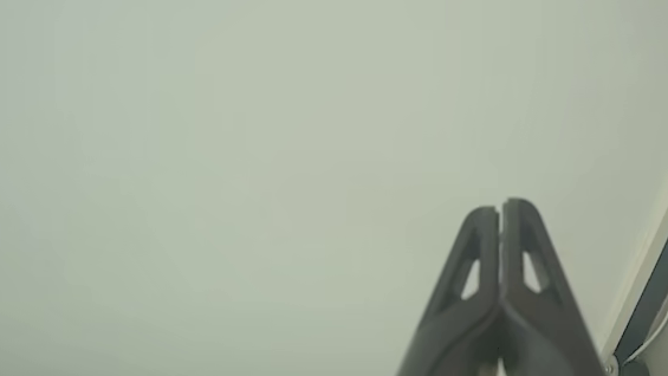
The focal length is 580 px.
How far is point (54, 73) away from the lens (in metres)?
0.73

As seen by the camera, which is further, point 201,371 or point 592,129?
point 201,371

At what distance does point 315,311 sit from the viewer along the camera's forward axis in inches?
36.28

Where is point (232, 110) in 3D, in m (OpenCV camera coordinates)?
(-0.117, -0.090, 0.737)

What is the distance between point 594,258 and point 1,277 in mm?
815

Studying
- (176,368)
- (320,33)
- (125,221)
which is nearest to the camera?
(320,33)

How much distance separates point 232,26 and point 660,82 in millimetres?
521

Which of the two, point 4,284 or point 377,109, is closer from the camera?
point 377,109

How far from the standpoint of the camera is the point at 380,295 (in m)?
0.90

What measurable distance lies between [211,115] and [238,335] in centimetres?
36.6

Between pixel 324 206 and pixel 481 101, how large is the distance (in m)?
0.25

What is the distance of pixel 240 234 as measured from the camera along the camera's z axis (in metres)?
0.85

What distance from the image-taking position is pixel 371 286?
0.89 m

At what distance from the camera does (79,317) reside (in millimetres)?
947

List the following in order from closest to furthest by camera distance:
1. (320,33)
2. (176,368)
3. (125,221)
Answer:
1. (320,33)
2. (125,221)
3. (176,368)

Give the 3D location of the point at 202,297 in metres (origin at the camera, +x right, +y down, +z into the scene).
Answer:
(-0.176, 0.152, 0.914)

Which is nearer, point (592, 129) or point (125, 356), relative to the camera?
point (592, 129)

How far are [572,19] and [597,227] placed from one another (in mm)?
334

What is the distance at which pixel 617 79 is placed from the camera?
67.5 centimetres

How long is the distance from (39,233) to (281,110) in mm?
360

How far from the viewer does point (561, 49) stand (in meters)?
0.66

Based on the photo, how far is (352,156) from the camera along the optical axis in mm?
764

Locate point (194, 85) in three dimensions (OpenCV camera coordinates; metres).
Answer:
(-0.155, -0.116, 0.722)
